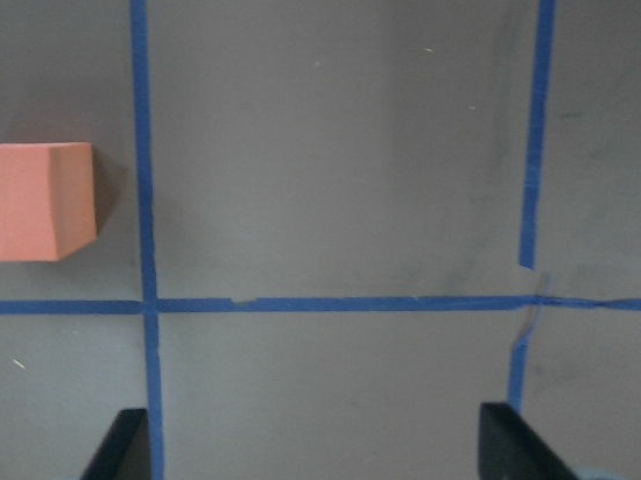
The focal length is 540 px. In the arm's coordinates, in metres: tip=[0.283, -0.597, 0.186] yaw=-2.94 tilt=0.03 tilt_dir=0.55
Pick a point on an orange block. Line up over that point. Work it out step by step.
Orange block: pixel (20, 196)
Spot straight below the gripper: (300, 277)
Error right in the image ≈ -0.151 m
Error up in the image ≈ 0.060 m
Image right, in the arm's axes = (cos(yaw), sin(yaw)) = (cos(-2.94), sin(-2.94)) = (-0.980, -0.200)
Image up, in the arm's axes = (-sin(yaw), cos(yaw)) = (0.200, -0.980)
Move = error right * image right + error up * image up = -0.151 * (-0.980, -0.200) + 0.060 * (0.200, -0.980) = (0.160, -0.029) m
Goal = tip + move = (0.283, -0.597) + (0.160, -0.029) = (0.443, -0.626) m
Length of the move = sqrt(0.160^2 + (-0.029)^2) = 0.163 m
Lined up before the move (within 0.02 m)? 0.163 >= 0.02, so no
